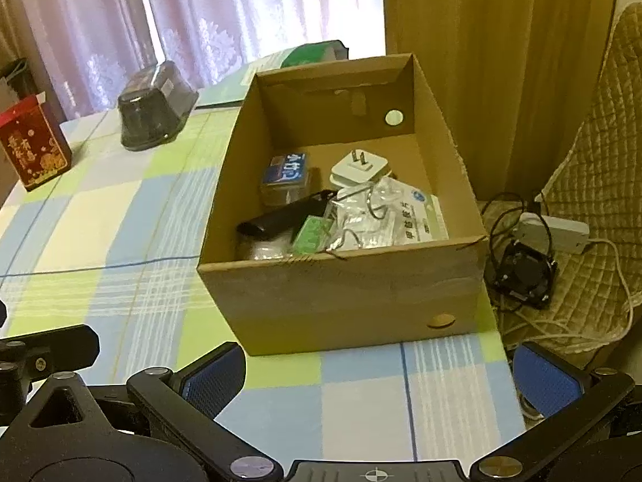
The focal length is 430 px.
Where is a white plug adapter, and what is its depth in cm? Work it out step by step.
Position in the image: (360, 169)
Opposite edges: (331, 174), (386, 160)
Apparent size = sqrt((386 - 331)^2 + (174 - 160)^2) = 57 px
Actual size ≈ 7.0 cm
Distance from the camera = focal length * actual size / apparent size = 430 * 7.0 / 57 = 52.8 cm
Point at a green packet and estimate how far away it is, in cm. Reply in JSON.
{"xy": [309, 237], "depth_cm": 40.1}
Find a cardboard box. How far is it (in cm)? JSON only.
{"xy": [343, 288], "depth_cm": 31.1}
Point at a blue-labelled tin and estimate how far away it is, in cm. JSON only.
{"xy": [287, 174], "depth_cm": 48.8}
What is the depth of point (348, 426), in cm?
33.1
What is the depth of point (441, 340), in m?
0.38
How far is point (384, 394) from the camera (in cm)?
34.8
